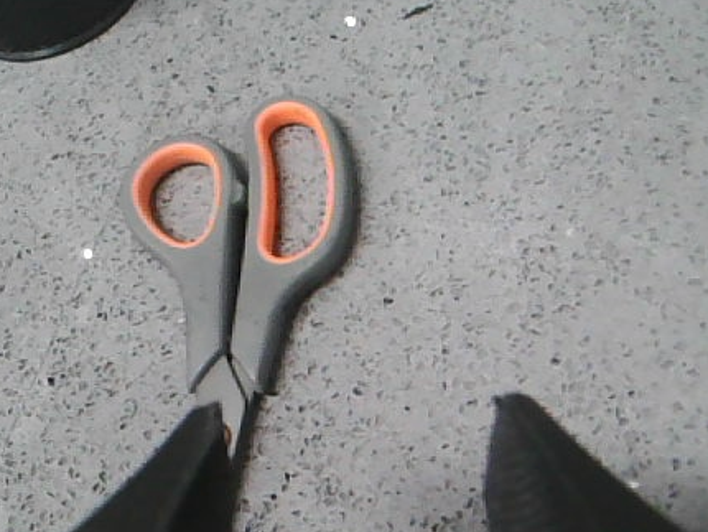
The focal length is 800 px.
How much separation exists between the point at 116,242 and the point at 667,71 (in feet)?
0.636

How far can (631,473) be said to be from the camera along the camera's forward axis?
206 millimetres

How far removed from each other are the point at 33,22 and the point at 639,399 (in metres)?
0.264

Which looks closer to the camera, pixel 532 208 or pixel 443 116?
pixel 532 208

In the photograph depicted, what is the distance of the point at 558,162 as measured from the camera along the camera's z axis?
0.843ft

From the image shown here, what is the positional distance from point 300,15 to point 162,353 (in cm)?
14.5

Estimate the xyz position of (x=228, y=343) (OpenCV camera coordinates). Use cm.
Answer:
(-3.7, 2.3, 24.0)

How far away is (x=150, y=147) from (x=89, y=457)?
0.106 m

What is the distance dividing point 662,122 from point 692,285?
59mm

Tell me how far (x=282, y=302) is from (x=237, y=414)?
0.115 ft

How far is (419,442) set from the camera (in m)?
0.221

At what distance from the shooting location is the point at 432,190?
262 mm

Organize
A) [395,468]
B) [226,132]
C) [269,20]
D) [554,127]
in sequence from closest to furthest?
1. [395,468]
2. [554,127]
3. [226,132]
4. [269,20]

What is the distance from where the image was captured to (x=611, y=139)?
25.8 centimetres

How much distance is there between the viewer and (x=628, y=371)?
22.0 cm

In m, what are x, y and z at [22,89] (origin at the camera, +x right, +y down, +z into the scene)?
(-0.131, -0.070, 0.321)

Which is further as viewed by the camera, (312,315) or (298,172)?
(298,172)

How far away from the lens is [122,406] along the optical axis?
244mm

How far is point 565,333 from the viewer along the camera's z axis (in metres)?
0.228

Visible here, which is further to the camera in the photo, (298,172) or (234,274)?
(298,172)

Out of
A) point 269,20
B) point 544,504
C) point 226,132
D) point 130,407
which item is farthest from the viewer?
point 269,20

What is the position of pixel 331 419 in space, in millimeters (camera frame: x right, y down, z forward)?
(-6, 43, 229)

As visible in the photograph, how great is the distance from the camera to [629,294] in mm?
230
